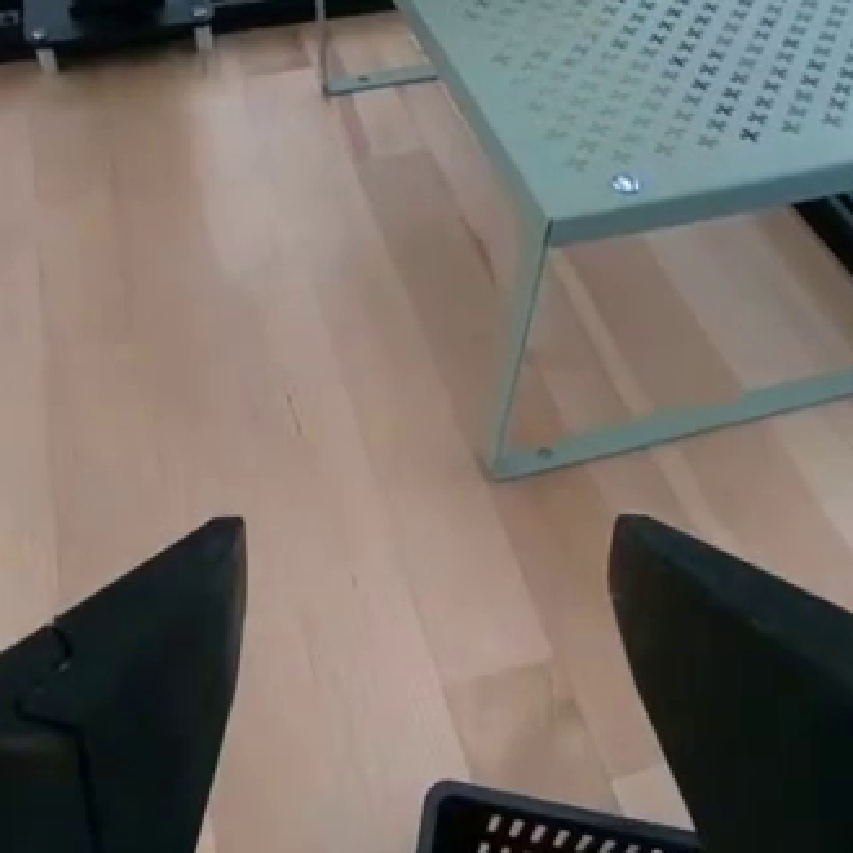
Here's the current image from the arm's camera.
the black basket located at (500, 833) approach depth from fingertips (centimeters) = 10.3
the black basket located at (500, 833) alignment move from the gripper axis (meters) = right 0.033 / down 0.160
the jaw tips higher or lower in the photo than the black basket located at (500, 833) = higher
